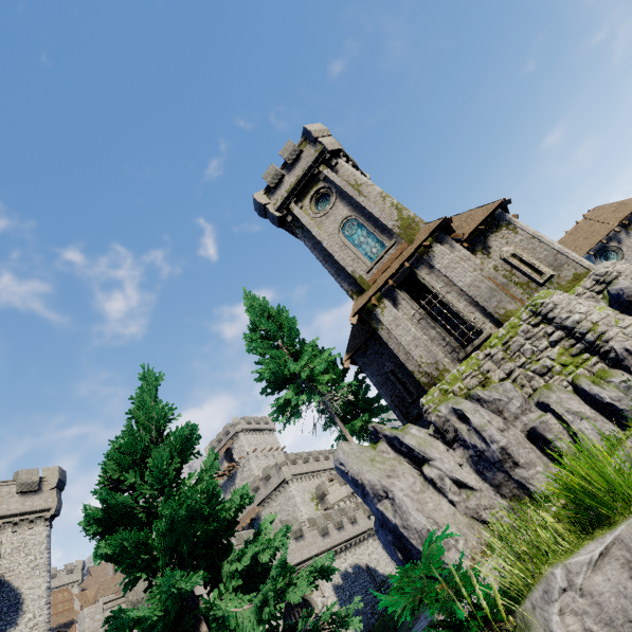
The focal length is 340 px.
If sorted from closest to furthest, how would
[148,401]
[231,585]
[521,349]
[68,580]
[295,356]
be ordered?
[231,585] → [148,401] → [521,349] → [295,356] → [68,580]

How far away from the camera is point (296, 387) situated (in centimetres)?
1916

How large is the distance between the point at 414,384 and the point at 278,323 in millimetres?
9064

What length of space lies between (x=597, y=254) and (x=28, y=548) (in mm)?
52385

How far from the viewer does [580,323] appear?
1196 centimetres

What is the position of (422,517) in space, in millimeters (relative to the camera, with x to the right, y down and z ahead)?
(3510, 6584, 11246)

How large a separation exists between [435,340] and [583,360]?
5671mm

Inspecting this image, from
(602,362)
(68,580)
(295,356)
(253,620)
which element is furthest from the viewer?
(68,580)

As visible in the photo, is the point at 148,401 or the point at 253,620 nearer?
the point at 253,620

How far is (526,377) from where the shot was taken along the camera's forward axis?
12890 mm

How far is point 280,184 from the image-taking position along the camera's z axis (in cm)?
2568

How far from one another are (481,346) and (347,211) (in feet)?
38.3

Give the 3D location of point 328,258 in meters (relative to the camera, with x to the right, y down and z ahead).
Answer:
(0.82, -3.72, 21.76)

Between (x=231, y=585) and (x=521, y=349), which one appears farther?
(x=521, y=349)

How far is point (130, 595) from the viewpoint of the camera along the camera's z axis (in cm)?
2203

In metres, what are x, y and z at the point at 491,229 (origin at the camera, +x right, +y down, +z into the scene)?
(9.77, -4.85, 18.68)

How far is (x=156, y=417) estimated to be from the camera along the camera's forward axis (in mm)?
9317

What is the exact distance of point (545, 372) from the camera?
491 inches

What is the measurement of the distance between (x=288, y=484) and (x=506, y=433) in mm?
46788

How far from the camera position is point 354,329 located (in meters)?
23.4

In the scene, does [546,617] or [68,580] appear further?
[68,580]

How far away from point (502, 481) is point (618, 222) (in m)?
31.0

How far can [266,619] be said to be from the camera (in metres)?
6.17
